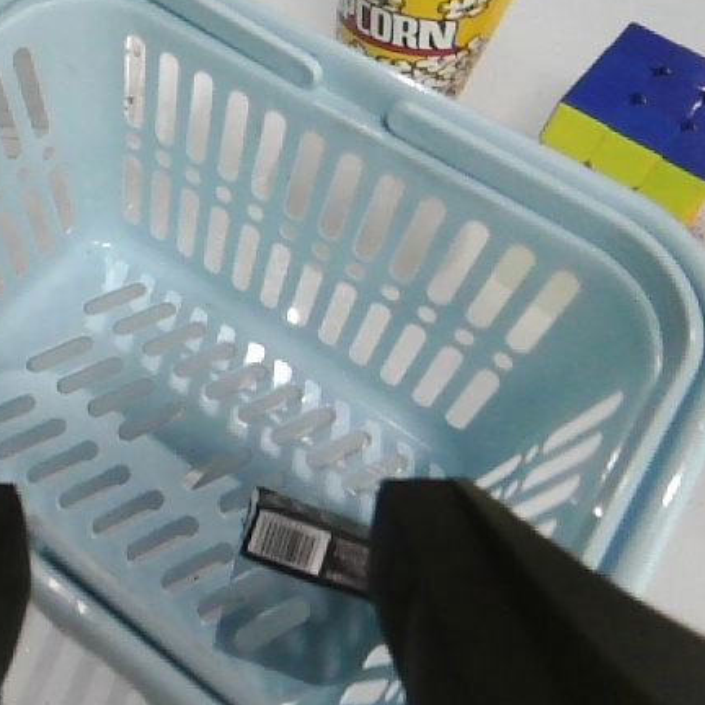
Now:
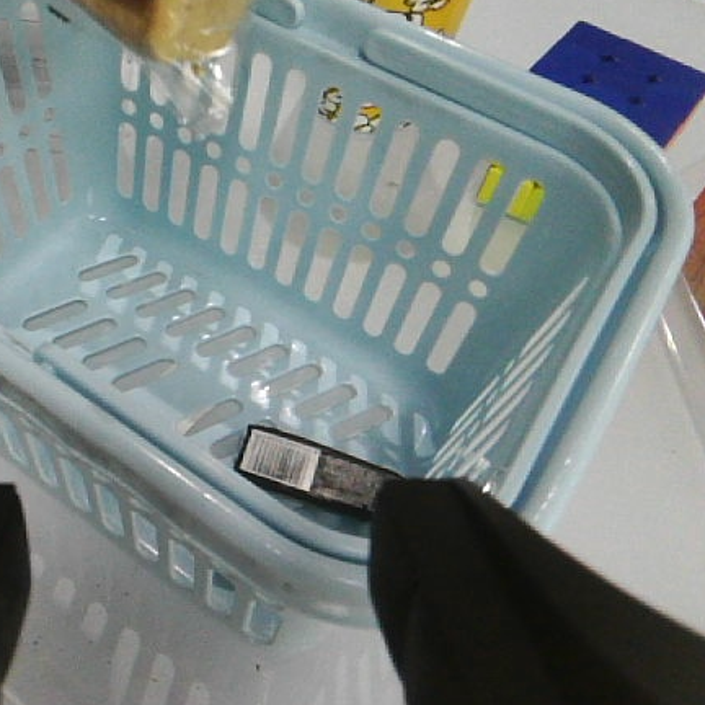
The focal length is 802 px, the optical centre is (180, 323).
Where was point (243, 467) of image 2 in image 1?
[251, 549]
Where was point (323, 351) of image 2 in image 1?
[338, 394]
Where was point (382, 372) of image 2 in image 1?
[398, 419]
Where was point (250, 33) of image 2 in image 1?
[262, 90]
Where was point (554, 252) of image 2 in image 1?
[586, 346]
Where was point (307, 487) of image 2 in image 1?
[316, 571]
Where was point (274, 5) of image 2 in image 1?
[289, 66]
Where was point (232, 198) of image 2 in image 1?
[244, 240]
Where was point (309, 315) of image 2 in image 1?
[323, 356]
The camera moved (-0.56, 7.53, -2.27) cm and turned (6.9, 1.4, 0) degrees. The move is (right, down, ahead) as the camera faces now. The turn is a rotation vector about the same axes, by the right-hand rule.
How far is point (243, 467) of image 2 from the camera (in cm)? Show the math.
Same point in image 1: (251, 549)
Lens distortion: small
Without the rotation = (251, 549) rotated by (-6.9, -1.4, 0) degrees = (234, 657)
Shift in y = 657 - 467 = 190 px
Pixels from centre = 657 - 323 = 334 px
Depth = (focal length * move down - pixels from centre * move ahead) / shift = (802 * 7.53 - 334 * (-2.27)) / 190 = (6039.06 - (-758.18)) / 190 = 6797.24 / 190 = 35.8 cm
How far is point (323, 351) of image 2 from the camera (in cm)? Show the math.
Same point in image 1: (338, 394)
Lens distortion: small
Without the rotation = (338, 394) rotated by (-6.9, -1.4, 0) degrees = (320, 492)
Shift in y = 492 - 351 = 141 px
Pixels from centre = 492 - 323 = 169 px
Depth = (focal length * move down - pixels from centre * move ahead) / shift = (802 * 7.53 - 169 * (-2.27)) / 141 = (6039.06 - (-383.63)) / 141 = 6422.69 / 141 = 45.6 cm
